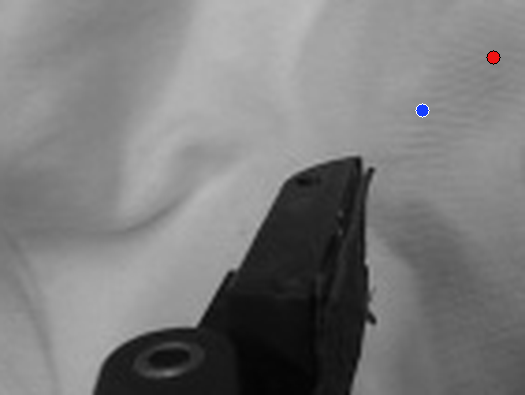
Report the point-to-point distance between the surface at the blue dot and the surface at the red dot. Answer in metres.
0.012 metres
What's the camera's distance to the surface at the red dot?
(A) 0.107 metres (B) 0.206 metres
A
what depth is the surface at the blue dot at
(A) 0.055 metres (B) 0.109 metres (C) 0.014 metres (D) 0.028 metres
B
